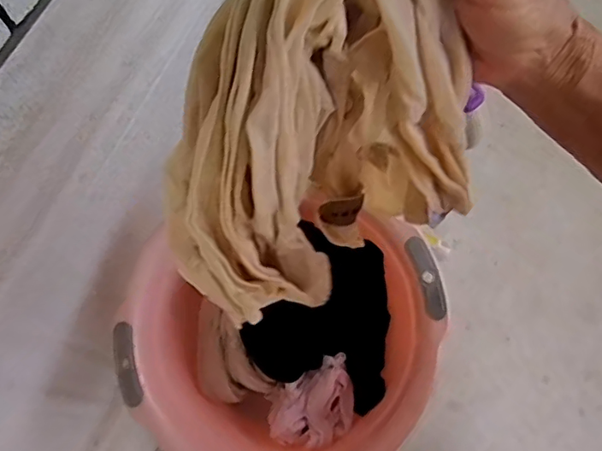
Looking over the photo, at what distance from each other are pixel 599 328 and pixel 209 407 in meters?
1.03

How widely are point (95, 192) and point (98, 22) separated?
0.19m

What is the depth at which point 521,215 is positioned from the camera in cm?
122.7

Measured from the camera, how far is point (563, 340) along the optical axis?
1251 mm

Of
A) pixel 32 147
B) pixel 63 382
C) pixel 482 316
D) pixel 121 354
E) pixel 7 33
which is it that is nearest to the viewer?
pixel 7 33

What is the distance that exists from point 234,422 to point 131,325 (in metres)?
0.16

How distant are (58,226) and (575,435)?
1097mm

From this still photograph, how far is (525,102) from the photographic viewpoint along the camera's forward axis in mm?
271

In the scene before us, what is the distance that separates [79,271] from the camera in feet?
1.93

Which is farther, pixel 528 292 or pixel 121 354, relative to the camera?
pixel 528 292

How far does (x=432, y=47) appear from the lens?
22.8cm

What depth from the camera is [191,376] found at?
645 mm

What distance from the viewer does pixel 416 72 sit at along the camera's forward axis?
0.23 meters

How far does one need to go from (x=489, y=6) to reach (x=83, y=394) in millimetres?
679

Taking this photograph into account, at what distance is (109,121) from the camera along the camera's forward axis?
53.7 centimetres

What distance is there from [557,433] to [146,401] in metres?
0.92

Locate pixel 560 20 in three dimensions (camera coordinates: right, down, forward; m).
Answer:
(0.112, -0.089, 0.226)

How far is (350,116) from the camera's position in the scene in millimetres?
276

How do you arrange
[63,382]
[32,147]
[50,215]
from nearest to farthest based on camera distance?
[32,147]
[50,215]
[63,382]

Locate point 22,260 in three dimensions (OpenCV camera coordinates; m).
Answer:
(-0.243, 0.029, 0.487)

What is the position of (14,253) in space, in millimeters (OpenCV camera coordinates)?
(-242, 22, 470)

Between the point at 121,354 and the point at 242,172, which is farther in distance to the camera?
the point at 121,354

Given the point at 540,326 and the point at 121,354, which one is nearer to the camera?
the point at 121,354
